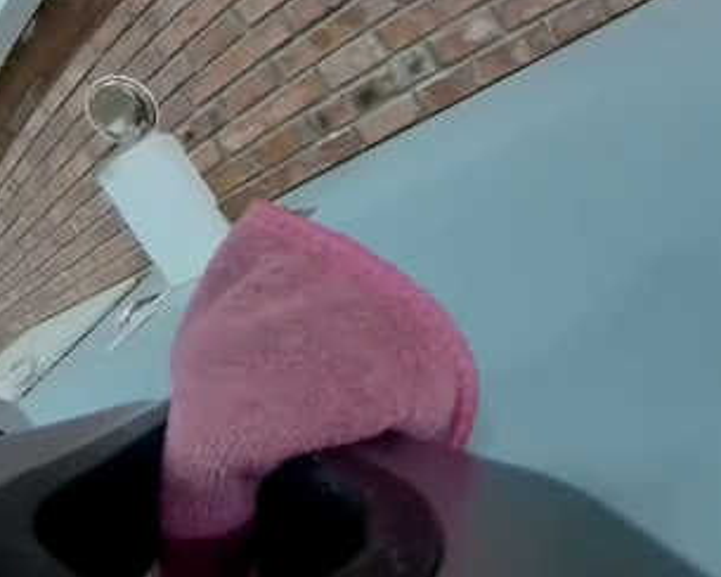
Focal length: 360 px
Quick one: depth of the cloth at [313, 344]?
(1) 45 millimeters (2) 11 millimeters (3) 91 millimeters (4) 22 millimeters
3
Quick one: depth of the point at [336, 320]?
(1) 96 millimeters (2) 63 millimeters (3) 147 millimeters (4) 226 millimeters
1
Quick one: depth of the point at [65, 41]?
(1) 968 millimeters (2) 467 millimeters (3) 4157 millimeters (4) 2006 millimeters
2
